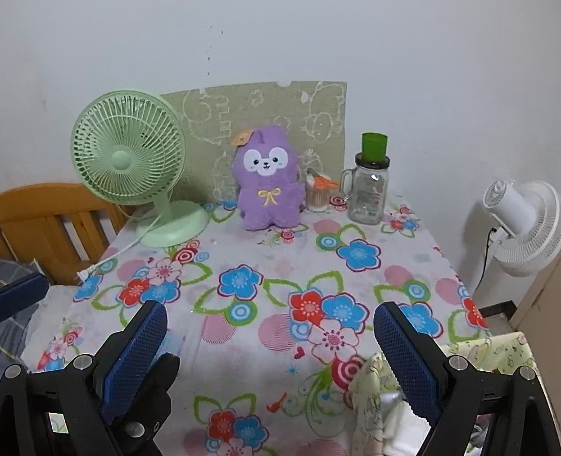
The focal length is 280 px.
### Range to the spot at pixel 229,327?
37.5 cm.

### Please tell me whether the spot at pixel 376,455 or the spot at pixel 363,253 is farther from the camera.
The spot at pixel 363,253.

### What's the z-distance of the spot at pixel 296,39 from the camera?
49.5 cm.

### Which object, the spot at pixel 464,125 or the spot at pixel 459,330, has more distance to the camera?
The spot at pixel 464,125.

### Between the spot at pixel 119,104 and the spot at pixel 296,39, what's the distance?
38.2 cm.

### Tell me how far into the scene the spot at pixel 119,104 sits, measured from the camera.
35.5 cm.

